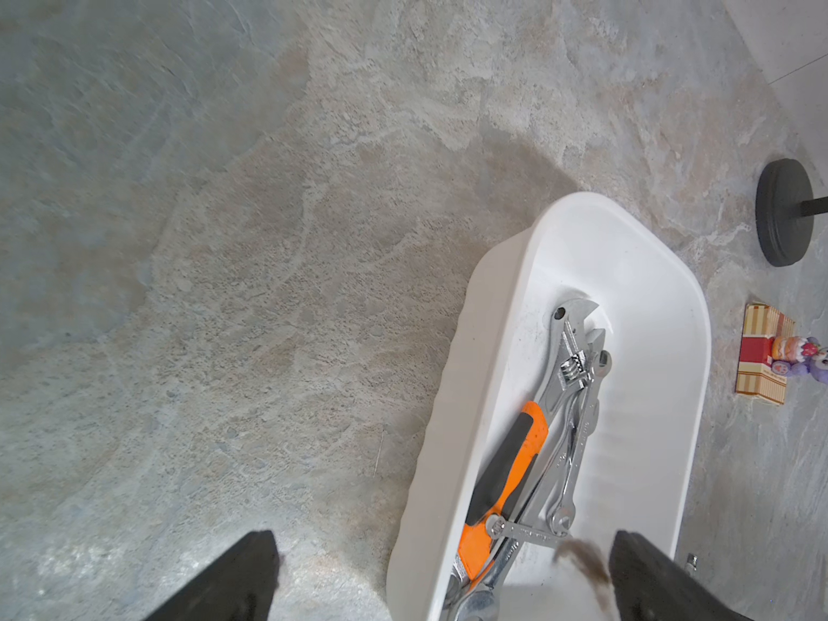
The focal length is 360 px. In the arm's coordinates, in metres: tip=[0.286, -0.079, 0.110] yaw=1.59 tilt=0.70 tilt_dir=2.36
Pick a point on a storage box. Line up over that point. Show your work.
Storage box: pixel (767, 325)
Where the gripper would land: (344, 444)
Offset right in the image ≈ 0.418 m
Offset up in the image ≈ 0.059 m
Image right, in the arm's axes = (cos(yaw), sin(yaw)) = (cos(1.59), sin(1.59)) = (-0.019, 1.000)
Image up, in the arm's axes = (-sin(yaw), cos(yaw)) = (-1.000, -0.019)
Move = offset right × image right + offset up × image up = 0.418 × (-0.019, 1.000) + 0.059 × (-1.000, -0.019) = (-0.067, 0.417) m
New position = tip + move = (0.286, -0.079) + (-0.067, 0.417) = (0.219, 0.338) m
Distance to move = √((-0.067)² + 0.417²) = 0.422 m
Lined up to begin with (within 0.02 m)? 0.422 ≥ 0.02, so no
